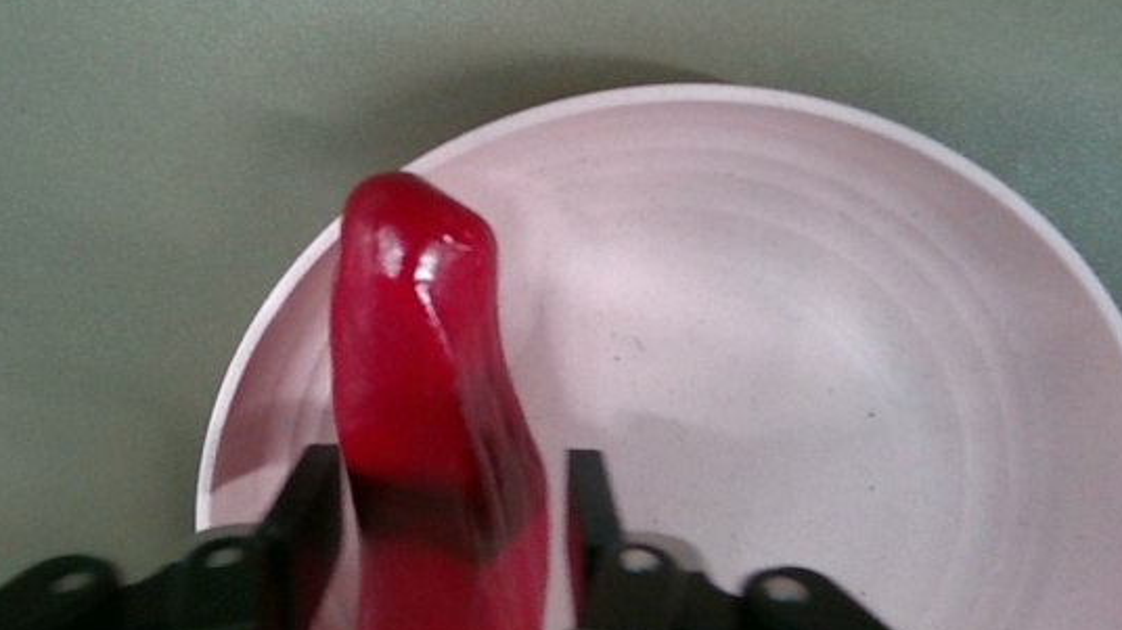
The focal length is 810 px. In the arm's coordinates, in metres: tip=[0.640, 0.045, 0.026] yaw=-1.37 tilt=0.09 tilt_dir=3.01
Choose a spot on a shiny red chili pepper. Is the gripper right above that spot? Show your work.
Shiny red chili pepper: at (442, 459)
Spot straight below the gripper: (451, 522)
Error right in the image ≈ 0.002 m
Error up in the image ≈ 0.026 m
Image right, in the arm's axes = (cos(yaw), sin(yaw)) = (cos(-1.37), sin(-1.37)) = (0.199, -0.980)
Image up, in the arm's axes = (-sin(yaw), cos(yaw)) = (0.980, 0.199)
Move = error right · image right + error up · image up = 0.002 · (0.199, -0.980) + 0.026 · (0.980, 0.199) = (0.026, 0.003) m
Goal = tip + move = (0.640, 0.045) + (0.026, 0.003) = (0.666, 0.048) m
Distance to move = √(0.026² + 0.003²) = 0.026 m
Lined up (within 0.02 m)? 0.026 ≥ 0.02, so no
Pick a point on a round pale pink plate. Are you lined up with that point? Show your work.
Round pale pink plate: at (838, 358)
Spot straight below the gripper: (451, 522)
Error right in the image ≈ 0.085 m
Error up in the image ≈ 0.026 m
Image right, in the arm's axes = (cos(yaw), sin(yaw)) = (cos(-1.37), sin(-1.37)) = (0.199, -0.980)
Image up, in the arm's axes = (-sin(yaw), cos(yaw)) = (0.980, 0.199)
Move = error right · image right + error up · image up = 0.085 · (0.199, -0.980) + 0.026 · (0.980, 0.199) = (0.042, -0.078) m
Goal = tip + move = (0.640, 0.045) + (0.042, -0.078) = (0.682, -0.033) m
Distance to move = √(0.042² + (-0.078)²) = 0.089 m
Lined up (within 0.02 m)? 0.089 ≥ 0.02, so no
